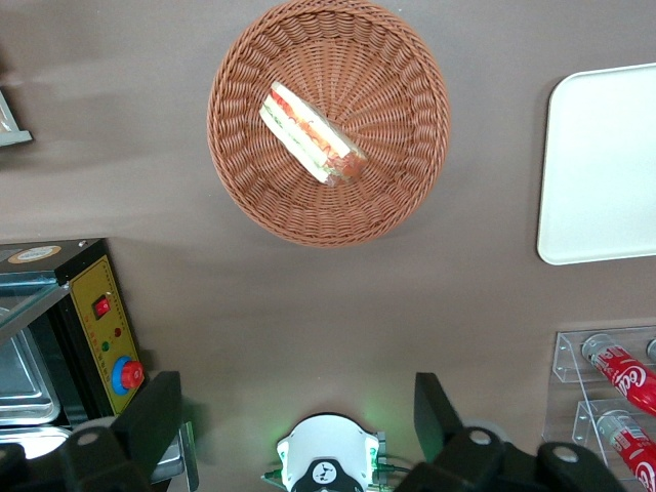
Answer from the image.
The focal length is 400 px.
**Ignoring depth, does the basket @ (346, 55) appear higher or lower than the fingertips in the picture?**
higher

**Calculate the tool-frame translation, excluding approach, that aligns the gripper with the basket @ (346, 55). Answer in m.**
right 0.034 meters, up 0.236 meters

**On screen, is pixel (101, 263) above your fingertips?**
yes

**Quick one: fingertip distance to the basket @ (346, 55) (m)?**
0.440 meters

